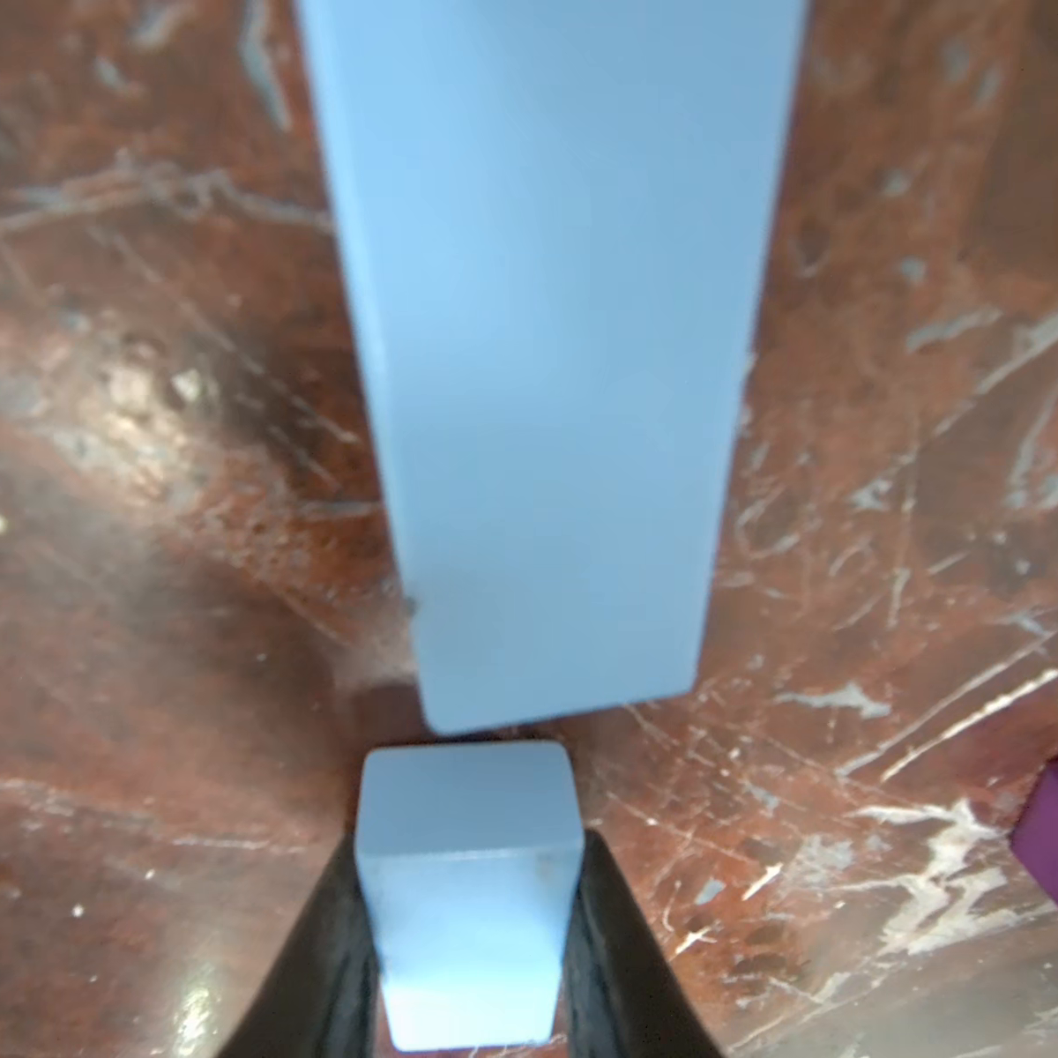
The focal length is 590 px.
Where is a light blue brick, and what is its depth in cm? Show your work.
Pixel: (463, 916)
Endpoints: (364, 902), (576, 888)
Size in pixels = √((576 − 364)² + (902 − 888)²) = 212 px
Real size ≈ 2.8 cm
Depth = focal length × real size ÷ size in pixels = 590 × 2.8 ÷ 212 = 7.8 cm
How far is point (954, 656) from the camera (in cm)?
9.2
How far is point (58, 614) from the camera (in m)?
0.067
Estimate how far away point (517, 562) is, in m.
0.052
